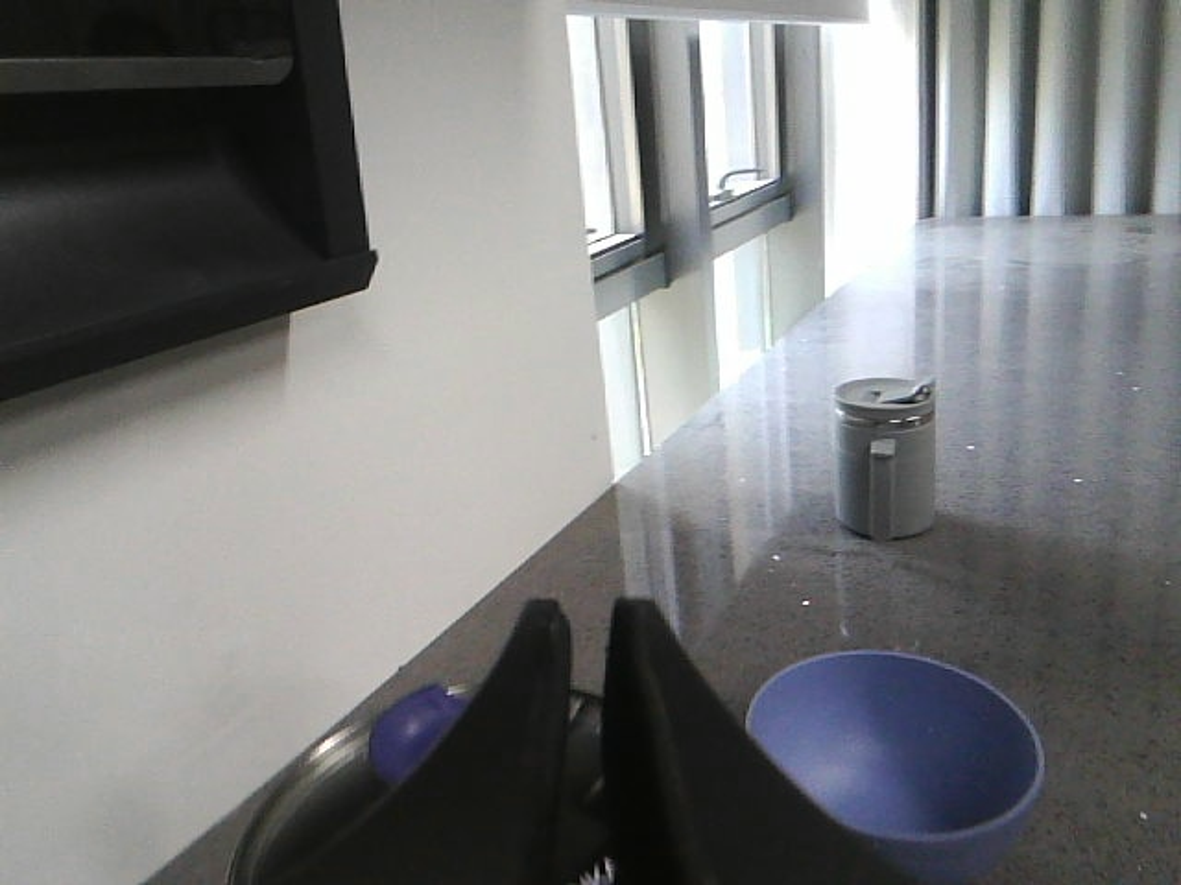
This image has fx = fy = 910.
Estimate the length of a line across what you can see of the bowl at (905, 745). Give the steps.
True size ~ 14.3 cm
Edges: (800, 662), (1018, 836)
Apparent size = sqrt((1018 - 800)**2 + (836 - 662)**2) = 279 px
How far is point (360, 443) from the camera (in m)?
0.607
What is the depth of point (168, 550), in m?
0.488
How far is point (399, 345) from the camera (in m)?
0.630
